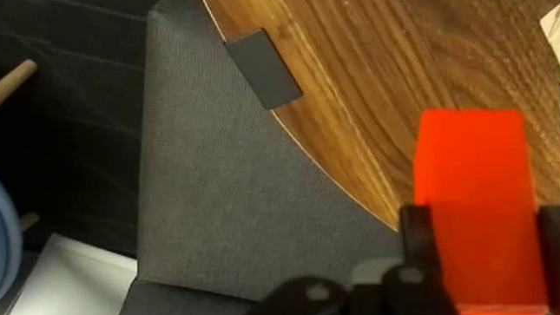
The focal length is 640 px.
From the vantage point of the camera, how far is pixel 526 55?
368 millimetres

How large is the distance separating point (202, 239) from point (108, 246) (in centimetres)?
69.5

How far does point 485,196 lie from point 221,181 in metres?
1.13

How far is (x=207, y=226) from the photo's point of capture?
53.11 inches

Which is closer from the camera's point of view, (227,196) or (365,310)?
(365,310)

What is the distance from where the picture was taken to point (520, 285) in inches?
5.84

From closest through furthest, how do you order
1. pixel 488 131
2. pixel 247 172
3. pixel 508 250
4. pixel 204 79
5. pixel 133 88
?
pixel 508 250
pixel 488 131
pixel 204 79
pixel 247 172
pixel 133 88

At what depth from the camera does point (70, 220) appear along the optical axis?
192.9 centimetres

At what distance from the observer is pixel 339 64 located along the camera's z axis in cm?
39.1

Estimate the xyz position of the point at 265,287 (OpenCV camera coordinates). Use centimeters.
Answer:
(-3.1, 28.9, 141.9)

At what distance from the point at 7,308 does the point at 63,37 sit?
699mm

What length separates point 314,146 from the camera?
428mm

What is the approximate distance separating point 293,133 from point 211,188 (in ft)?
2.89

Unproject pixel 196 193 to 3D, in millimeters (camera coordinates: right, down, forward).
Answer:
(-163, 72, 1308)

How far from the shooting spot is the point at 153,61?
1190mm

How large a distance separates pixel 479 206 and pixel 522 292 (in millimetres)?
26

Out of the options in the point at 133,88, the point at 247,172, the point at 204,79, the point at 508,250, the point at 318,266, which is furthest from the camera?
the point at 133,88

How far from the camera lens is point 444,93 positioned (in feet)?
1.28

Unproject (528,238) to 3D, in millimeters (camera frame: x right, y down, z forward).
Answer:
(63, 21, 155)

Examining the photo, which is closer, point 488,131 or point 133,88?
point 488,131

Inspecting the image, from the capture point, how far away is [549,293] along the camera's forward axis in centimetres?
14.9

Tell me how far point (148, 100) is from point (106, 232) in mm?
801

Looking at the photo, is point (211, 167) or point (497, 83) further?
point (211, 167)
